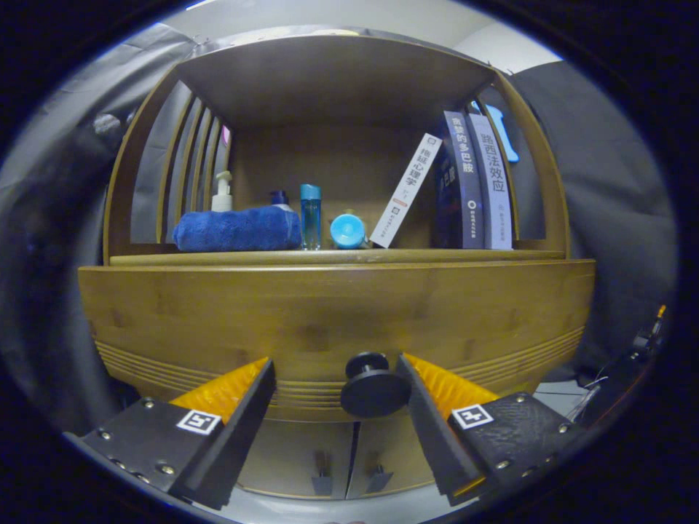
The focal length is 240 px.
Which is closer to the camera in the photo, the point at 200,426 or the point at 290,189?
the point at 200,426

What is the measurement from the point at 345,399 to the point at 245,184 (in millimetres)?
590

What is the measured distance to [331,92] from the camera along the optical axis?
0.376 meters

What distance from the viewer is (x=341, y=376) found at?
147 mm

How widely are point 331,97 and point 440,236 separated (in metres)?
0.415

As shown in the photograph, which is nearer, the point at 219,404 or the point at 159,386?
the point at 219,404

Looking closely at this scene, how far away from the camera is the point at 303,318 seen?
14.1 cm

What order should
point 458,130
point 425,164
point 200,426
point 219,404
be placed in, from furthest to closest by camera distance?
point 425,164, point 458,130, point 219,404, point 200,426

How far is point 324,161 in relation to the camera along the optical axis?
552 millimetres

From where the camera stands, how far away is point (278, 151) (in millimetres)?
535

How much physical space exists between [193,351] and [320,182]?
1.703 ft

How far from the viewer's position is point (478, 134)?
0.291 metres

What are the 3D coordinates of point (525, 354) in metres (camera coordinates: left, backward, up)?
(-0.167, -0.161, -0.096)

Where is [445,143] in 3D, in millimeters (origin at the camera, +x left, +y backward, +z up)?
(-176, -355, 247)

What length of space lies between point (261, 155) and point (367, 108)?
0.299 m

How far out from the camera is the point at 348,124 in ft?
1.741

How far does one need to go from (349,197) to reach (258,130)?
0.329 meters

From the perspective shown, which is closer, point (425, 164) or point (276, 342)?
point (276, 342)

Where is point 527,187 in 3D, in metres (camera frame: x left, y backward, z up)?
(-0.682, -0.678, 0.333)

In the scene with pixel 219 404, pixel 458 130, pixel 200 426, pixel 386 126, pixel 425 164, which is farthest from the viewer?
pixel 386 126

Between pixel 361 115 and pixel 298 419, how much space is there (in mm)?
655

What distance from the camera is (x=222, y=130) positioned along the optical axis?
396 mm

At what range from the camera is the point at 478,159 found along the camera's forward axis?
308mm
